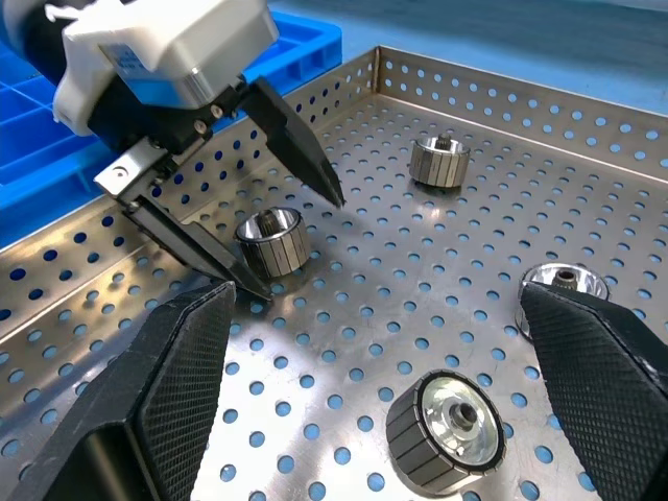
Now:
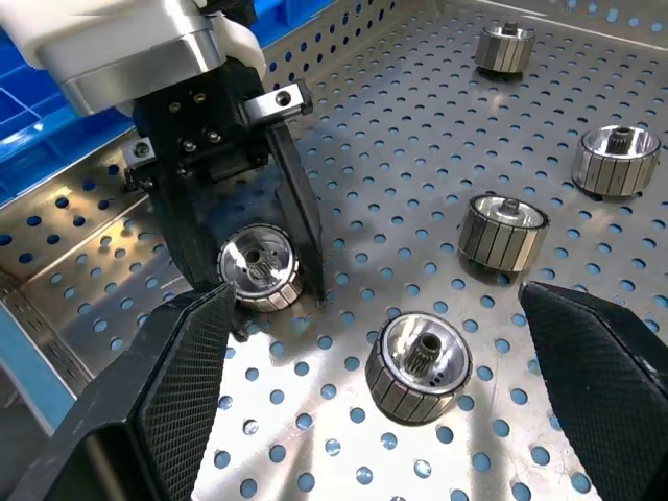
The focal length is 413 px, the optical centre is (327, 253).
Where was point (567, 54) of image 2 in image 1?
[506, 164]
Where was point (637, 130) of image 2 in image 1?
[582, 272]
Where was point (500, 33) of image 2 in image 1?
[433, 147]
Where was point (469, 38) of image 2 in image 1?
[405, 142]
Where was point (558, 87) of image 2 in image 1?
[498, 202]
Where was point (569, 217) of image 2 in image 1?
[513, 376]
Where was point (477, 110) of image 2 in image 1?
[411, 229]
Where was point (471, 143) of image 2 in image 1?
[402, 271]
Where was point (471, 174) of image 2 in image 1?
[400, 315]
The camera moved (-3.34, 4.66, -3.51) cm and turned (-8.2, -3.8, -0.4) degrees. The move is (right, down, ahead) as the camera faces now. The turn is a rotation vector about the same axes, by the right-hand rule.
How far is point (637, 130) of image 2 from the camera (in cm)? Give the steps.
Same point in image 1: (582, 272)
Lens distortion: small
With the camera's turn undone = (582, 272) rotated by (8.2, 3.8, 0.4) degrees = (623, 214)
Parallax in y = 214 - 130 = 84 px
Pixels from centre = 214 - 253 = -39 px
Depth = (focal length * move down - pixels from centre * move ahead) / parallax = (413 * 4.66 - (-39) * (-3.51)) / 84 = (1924.58 - 136.89) / 84 = 1787.69 / 84 = 21.3 cm
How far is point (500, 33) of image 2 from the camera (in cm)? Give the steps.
Same point in image 1: (433, 147)
Lens distortion: small
With the camera's turn undone = (433, 147) rotated by (8.2, 3.8, 0.4) degrees = (470, 79)
Parallax in y = 79 - 33 = 46 px
Pixels from centre = 79 - 253 = -174 px
Depth = (focal length * move down - pixels from centre * move ahead) / parallax = (413 * 4.66 - (-174) * (-3.51)) / 46 = (1924.58 - 610.74) / 46 = 1313.84 / 46 = 28.6 cm
